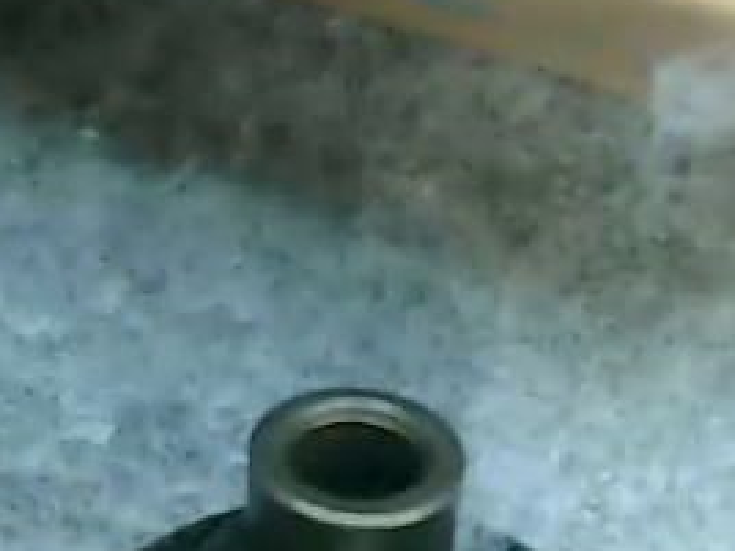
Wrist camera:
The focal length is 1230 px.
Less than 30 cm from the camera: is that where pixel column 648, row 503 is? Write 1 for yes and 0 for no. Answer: 1
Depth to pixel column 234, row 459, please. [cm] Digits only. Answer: 14.7
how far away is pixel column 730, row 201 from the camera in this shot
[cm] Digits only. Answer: 14.2
